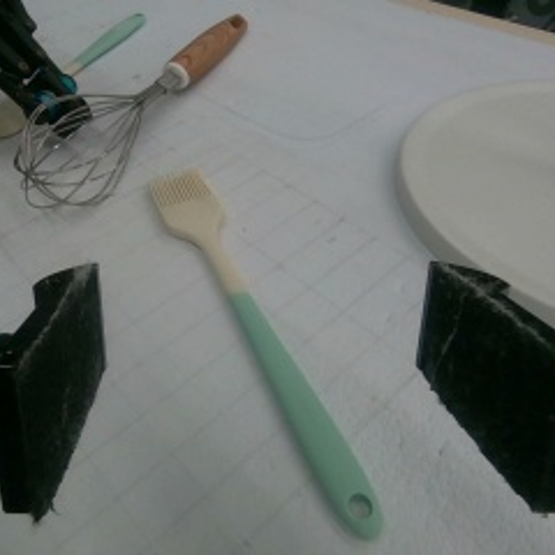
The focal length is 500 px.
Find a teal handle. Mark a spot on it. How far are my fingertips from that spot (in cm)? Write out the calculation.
Where the fingertips would meet: at (251, 305), depth ≈ 11.2 cm
Teal handle: at (341, 477), depth ≈ 16.6 cm
Forward = object depth − fingertip depth = 16.6 − 11.2 = 5.4 cm
Right of the fingertips ≈ 3.4 cm
Down from the fingertips ≈ 6.0 cm
Straight-line distance = √(forward² + right² + down²) = √(5.4² + 3.4² + 6.0²) = 8.8 cm
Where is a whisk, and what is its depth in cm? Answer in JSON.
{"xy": [72, 153], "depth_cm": 31.9}
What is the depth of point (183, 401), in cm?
19.6
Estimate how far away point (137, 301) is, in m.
0.23
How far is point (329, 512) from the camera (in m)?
0.17
